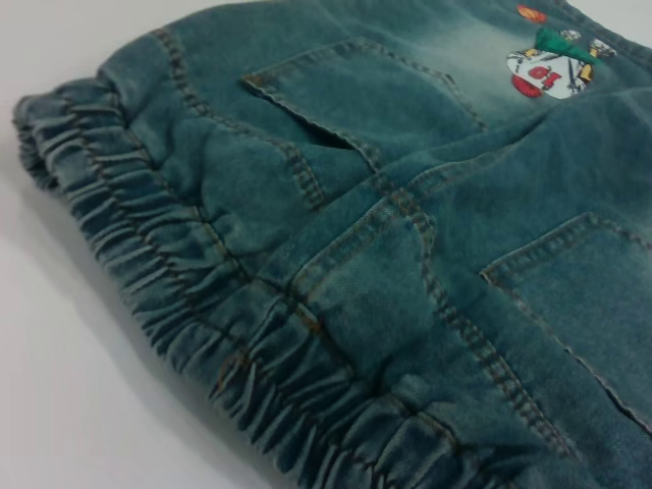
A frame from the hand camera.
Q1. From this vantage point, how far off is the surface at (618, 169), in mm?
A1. 352

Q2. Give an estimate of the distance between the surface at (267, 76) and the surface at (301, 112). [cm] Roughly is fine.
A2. 3

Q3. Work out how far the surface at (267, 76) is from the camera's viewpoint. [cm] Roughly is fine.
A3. 32

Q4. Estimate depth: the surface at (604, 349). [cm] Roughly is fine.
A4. 26

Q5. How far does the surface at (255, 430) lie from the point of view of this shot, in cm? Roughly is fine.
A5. 20

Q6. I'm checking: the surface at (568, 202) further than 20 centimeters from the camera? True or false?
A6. True.

